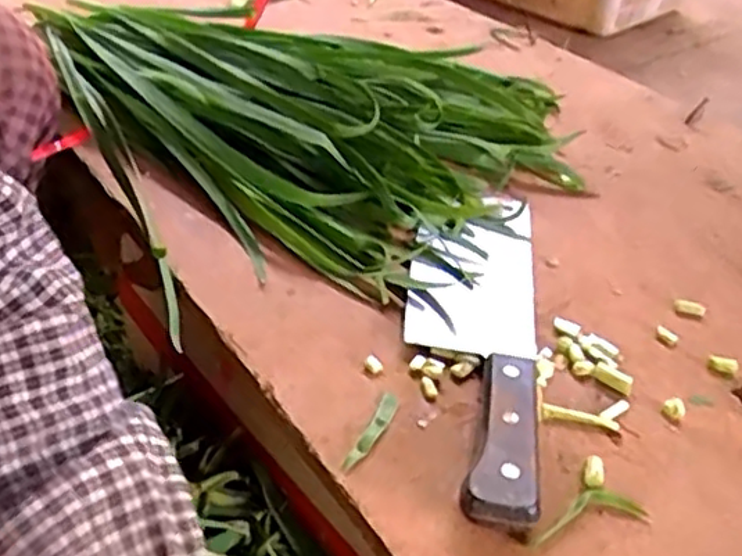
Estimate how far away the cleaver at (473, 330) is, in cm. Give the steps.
Endpoints: (488, 197), (498, 527)
Real span ≈ 17.4 cm
Span in pixels = √((498 - 488)² + (527 - 197)²) = 330 px
Focal length ≈ 800 px
Depth = focal length · real span / span in pixels = 800 · 17.4 / 330 = 42.2 cm
